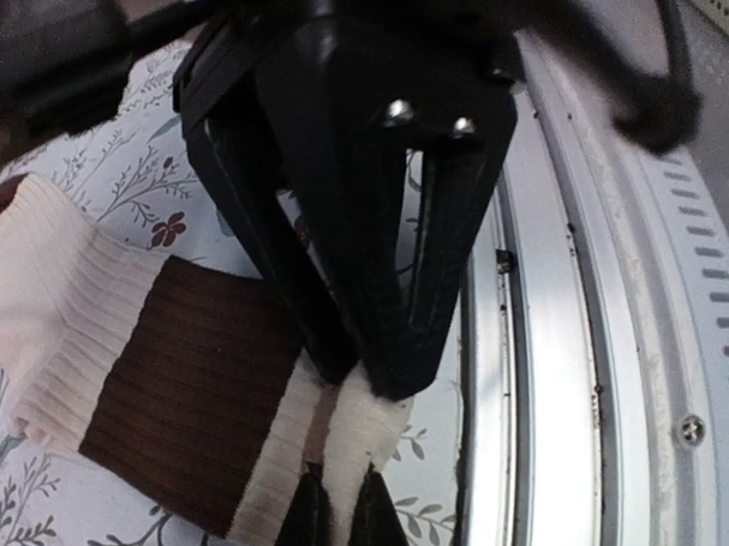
Would you disagree or agree with calling it a mistake to say the socks seen at [190, 384] is right of the gripper from the camera's view?
(A) agree
(B) disagree
(A) agree
Is the metal rail seen at [561, 360]'s center x pixel coordinate greater than the socks seen at [190, 384]'s?
(A) no
(B) yes
(B) yes
As the camera sees it, are both 'the gripper isn't left of the metal rail seen at [561, 360]' and 'the metal rail seen at [561, 360] isn't right of the gripper' true?
(A) no
(B) yes
(A) no
